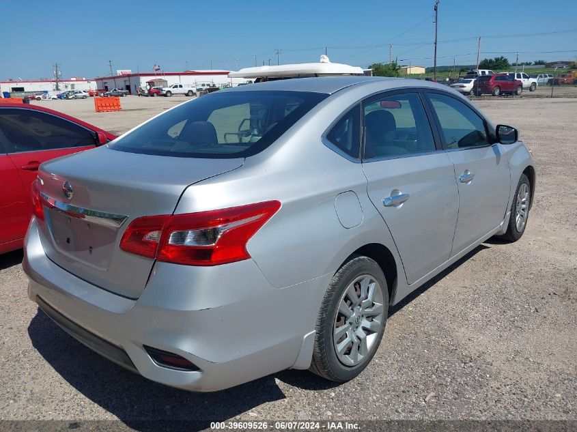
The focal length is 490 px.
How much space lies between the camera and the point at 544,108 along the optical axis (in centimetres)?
2422

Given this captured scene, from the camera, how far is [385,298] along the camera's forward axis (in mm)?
2992

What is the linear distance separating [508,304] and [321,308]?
202cm

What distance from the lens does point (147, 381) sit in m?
2.89

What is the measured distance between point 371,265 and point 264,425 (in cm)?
102

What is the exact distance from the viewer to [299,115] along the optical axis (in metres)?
2.71

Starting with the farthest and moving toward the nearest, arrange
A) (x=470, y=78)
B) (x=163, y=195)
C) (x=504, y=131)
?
1. (x=470, y=78)
2. (x=504, y=131)
3. (x=163, y=195)

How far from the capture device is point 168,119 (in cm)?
338

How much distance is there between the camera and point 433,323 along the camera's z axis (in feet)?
11.5

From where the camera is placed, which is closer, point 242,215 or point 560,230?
point 242,215

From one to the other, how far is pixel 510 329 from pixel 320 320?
1.68 metres

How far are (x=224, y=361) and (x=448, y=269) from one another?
2.92 m

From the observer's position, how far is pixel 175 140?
2.94 metres

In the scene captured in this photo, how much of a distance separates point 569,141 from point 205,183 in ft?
41.9

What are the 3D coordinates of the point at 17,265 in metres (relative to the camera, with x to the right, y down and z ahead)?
(-2.59, 0.47, 4.70)

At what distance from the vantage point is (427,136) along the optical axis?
3455mm

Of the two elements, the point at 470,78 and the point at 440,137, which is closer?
the point at 440,137

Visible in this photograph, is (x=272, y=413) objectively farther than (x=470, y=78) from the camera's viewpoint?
No

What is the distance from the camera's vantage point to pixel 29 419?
8.43 feet

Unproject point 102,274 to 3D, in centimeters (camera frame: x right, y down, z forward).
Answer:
(-89, 28, 236)

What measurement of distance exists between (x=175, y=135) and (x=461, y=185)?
80.4 inches

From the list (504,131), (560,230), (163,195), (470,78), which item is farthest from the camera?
(470,78)

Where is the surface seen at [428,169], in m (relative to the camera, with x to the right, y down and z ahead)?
(0.92, -0.30, 3.23)
